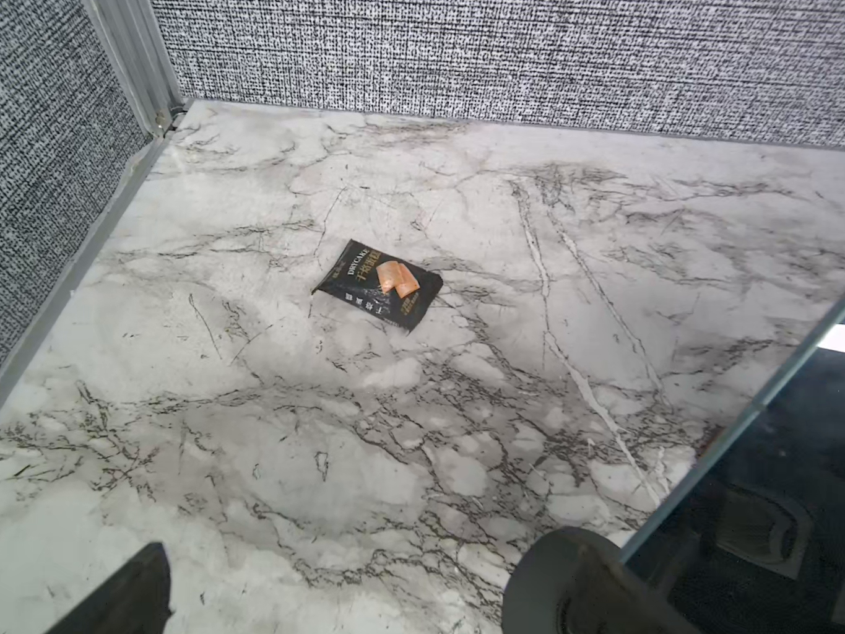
- if the hand moves 100 mm straight ahead, does it still fall short of the black snack packet
A. Yes
B. No
- A
- Lateral offset, tool tip to the black snack packet?
- 7 mm to the left.
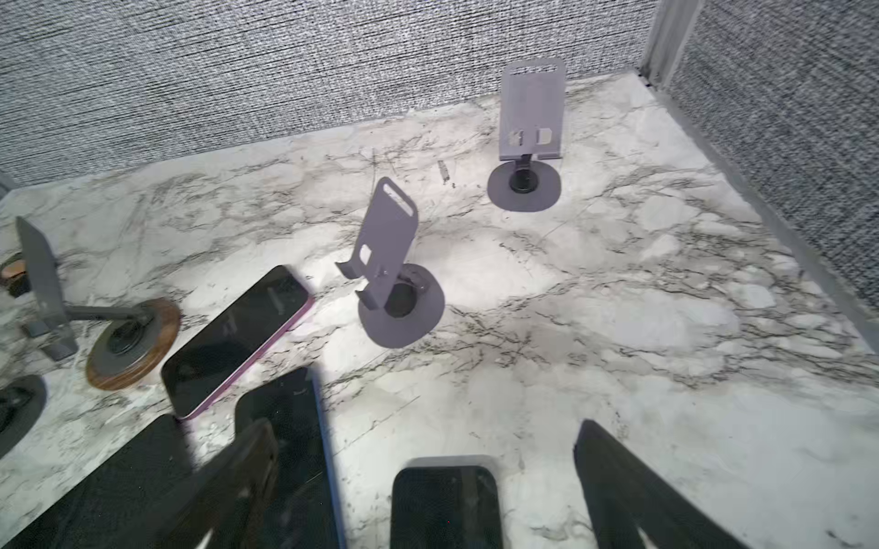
- if the hand moves 110 mm straight ahead, does it still fall short of the stand at pixel column 401, row 305
A. Yes
B. No
- A
- Lateral offset, tool tip to the purple phone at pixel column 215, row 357?
A. 212 mm to the left
B. 212 mm to the right
- A
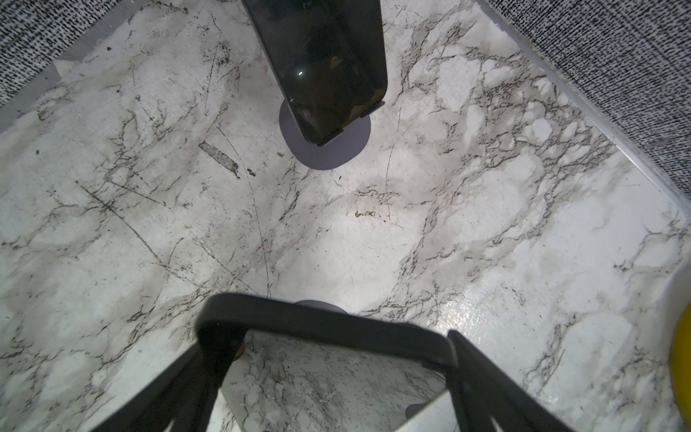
- if the hand moves 70 mm straight ahead, does it still fall short of the corner stand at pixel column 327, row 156
A. Yes
B. No
- A
- Lateral offset, tool tip to the phone at pixel column 320, row 38?
- 10 mm to the left.
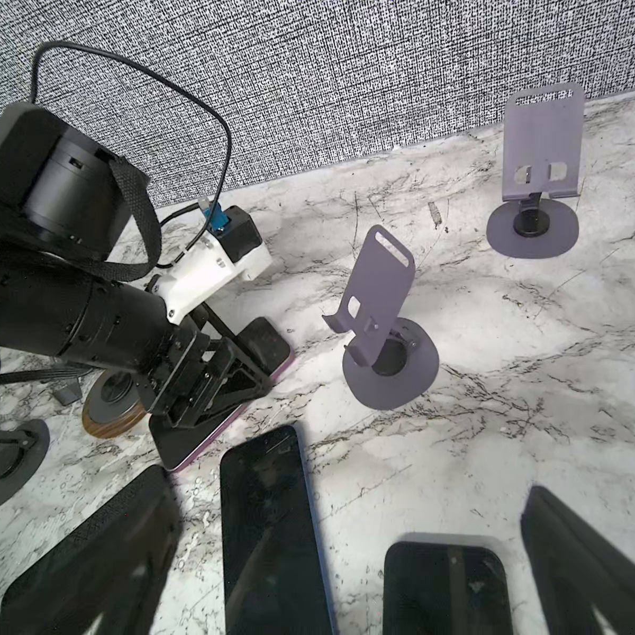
- if the hand moves 400 mm straight ahead, does it still fall short of the purple stand at pixel column 406, row 360
A. Yes
B. No
- B
- Lateral offset, tool tip to the purple stand at pixel column 406, row 360?
A. 45 mm to the left
B. 45 mm to the right
- B
